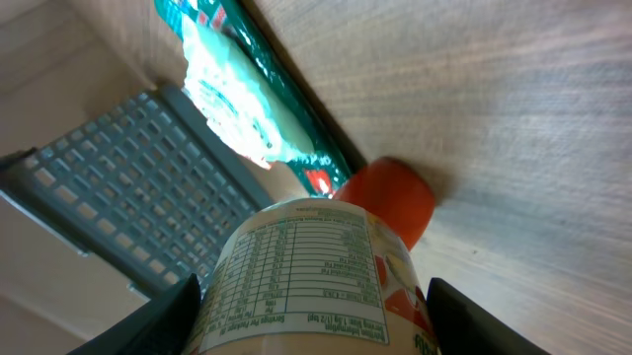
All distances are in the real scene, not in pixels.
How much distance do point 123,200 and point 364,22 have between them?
1.632 ft

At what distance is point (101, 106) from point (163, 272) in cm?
50.5

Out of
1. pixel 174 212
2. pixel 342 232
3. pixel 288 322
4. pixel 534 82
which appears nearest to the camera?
pixel 288 322

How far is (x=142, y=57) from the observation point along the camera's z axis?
573 millimetres

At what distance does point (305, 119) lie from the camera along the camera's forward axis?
0.232 meters

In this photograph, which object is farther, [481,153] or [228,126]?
[228,126]

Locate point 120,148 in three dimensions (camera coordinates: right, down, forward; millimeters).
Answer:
(-302, -45, 500)

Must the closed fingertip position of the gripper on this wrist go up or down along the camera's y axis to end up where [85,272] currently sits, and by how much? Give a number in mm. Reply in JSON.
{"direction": "down", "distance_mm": 204}

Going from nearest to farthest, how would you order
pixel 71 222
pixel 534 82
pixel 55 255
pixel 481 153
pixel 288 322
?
pixel 288 322, pixel 534 82, pixel 481 153, pixel 71 222, pixel 55 255

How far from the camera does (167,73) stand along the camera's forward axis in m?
0.519

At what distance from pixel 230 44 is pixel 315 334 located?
199mm

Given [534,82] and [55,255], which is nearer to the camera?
[534,82]

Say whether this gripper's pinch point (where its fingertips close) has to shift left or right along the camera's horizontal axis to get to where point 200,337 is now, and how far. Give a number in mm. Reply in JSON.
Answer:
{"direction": "left", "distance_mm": 24}

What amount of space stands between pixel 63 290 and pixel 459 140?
96.9 cm

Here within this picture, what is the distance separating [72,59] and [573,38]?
3.167ft

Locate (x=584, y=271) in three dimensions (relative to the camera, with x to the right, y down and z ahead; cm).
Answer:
(13.5, 4.7, 15.8)

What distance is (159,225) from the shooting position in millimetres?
541

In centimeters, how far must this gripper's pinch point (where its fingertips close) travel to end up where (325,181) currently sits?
19.8

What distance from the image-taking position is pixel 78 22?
757mm

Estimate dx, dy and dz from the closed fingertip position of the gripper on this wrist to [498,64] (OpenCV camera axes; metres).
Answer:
(0.067, -0.075, 0.020)

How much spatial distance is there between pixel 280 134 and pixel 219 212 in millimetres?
411

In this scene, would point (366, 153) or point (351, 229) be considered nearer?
point (351, 229)

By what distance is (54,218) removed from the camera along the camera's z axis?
45.4 centimetres

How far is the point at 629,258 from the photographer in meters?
0.134

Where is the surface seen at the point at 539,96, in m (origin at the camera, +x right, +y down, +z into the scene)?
(0.080, -0.028, 0.112)

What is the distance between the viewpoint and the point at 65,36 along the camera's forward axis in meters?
0.749

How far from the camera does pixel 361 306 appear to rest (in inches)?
2.63
